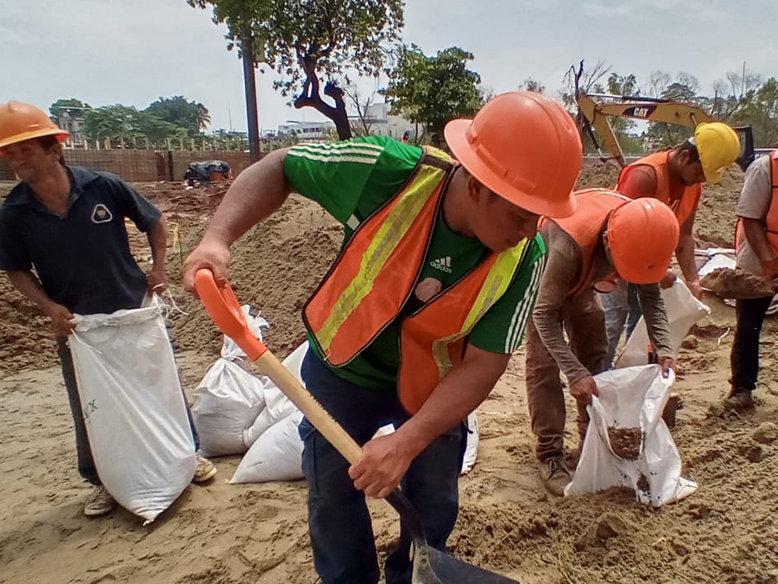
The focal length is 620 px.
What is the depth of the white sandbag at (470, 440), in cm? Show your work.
Edges: (475, 412), (468, 473)
Physical size: about 31.2 cm
Size in the image = sqrt((475 - 468)^2 + (473 - 412)^2) = 61 px
Depth = focal length * physical size / size in the image = 620 * 31.2 / 61 = 317.1 cm
